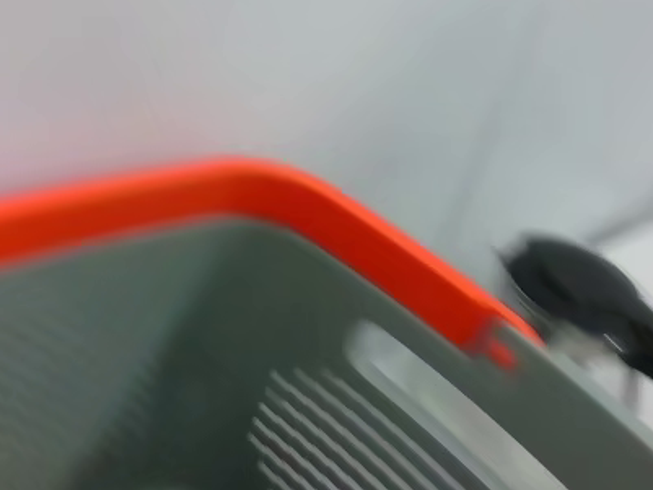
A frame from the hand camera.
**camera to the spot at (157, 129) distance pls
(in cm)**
It's roughly 39cm from the lens.

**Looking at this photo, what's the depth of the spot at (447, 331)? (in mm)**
Approximately 386mm.

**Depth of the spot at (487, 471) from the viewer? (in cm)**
It's roughly 40cm from the lens.

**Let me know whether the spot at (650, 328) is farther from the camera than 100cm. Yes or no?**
No.

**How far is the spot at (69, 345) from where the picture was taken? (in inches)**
About 15in.

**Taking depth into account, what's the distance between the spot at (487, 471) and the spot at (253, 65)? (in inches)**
Straight line: 7in.

